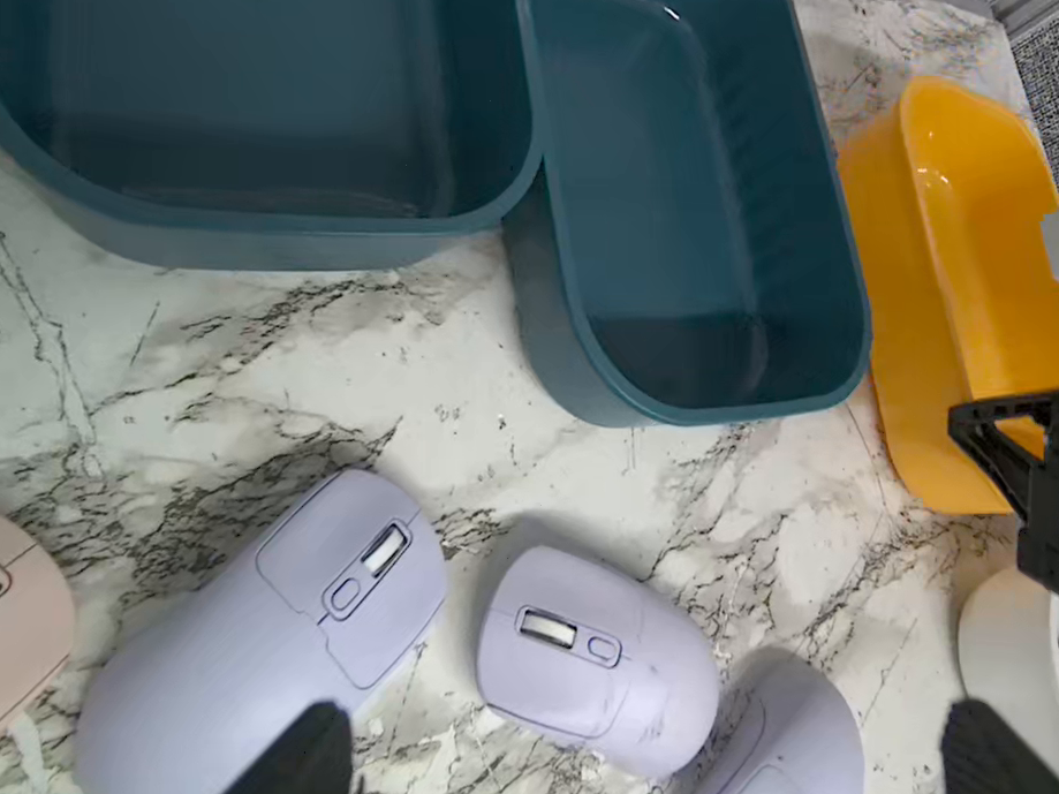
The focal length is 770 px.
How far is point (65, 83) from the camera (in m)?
0.252
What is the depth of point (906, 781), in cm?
37.1
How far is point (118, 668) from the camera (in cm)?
21.0
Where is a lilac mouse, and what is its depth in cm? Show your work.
Pixel: (598, 667)
Opposite edges: (485, 616), (716, 709)
Apparent size = sqrt((716 - 485)^2 + (709 - 616)^2) = 249 px
True size ≈ 9.4 cm
Depth = focal length * true size / apparent size = 770 * 9.4 / 249 = 29.1 cm
